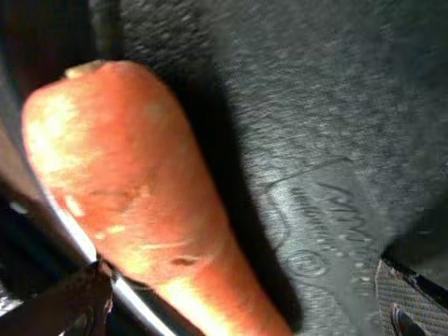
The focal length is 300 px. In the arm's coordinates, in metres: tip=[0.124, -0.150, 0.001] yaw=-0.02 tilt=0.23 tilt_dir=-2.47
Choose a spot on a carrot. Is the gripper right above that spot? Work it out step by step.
Carrot: pixel (133, 195)
Where the gripper would land: (242, 275)
Offset right in the image ≈ -0.020 m
Offset up in the image ≈ 0.043 m
Image right, in the arm's axes = (cos(yaw), sin(yaw)) = (cos(-0.02), sin(-0.02)) = (1.000, -0.020)
Image up, in the arm's axes = (-sin(yaw), cos(yaw)) = (0.020, 1.000)
Move = offset right × image right + offset up × image up = -0.020 × (1.000, -0.020) + 0.043 × (0.020, 1.000) = (-0.019, 0.043) m
Goal = tip + move = (0.124, -0.150) + (-0.019, 0.043) = (0.105, -0.107) m
Length of the move = √((-0.019)² + 0.043²) = 0.047 m
Lined up (within 0.02 m)? 0.047 ≥ 0.02, so no
